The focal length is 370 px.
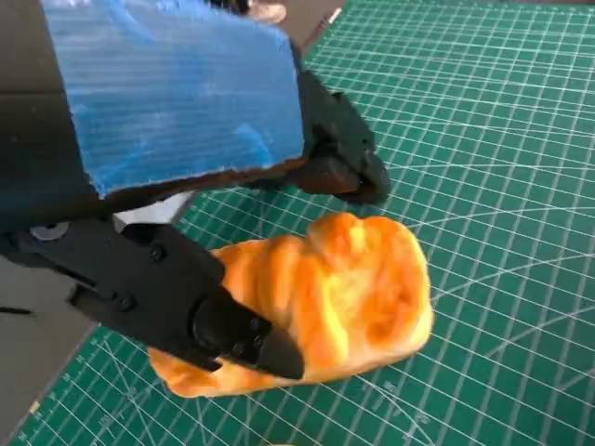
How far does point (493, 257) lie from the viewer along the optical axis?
0.471ft

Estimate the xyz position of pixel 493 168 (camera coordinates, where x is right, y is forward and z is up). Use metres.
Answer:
(0.088, 0.162, 0.025)

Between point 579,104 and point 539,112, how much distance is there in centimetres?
1.7

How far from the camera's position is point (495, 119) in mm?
174

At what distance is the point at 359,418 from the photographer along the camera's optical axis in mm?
129

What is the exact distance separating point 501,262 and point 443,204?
34mm

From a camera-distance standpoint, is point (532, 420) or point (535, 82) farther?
point (535, 82)

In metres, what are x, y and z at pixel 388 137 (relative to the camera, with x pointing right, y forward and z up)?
(0.047, 0.187, 0.045)

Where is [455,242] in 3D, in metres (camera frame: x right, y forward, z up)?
(0.066, 0.151, -0.007)

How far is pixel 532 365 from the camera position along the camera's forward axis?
0.403ft

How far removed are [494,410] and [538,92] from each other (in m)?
0.147

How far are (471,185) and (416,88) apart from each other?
0.068 m

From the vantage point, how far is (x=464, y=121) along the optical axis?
0.586 feet

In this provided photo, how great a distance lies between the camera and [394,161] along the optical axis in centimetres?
17.8

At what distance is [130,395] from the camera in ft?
0.513

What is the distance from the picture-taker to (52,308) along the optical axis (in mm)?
193

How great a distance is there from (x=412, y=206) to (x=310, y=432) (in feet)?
0.332

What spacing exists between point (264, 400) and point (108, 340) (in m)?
0.085

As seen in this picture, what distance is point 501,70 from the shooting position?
187mm

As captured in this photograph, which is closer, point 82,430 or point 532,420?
point 532,420
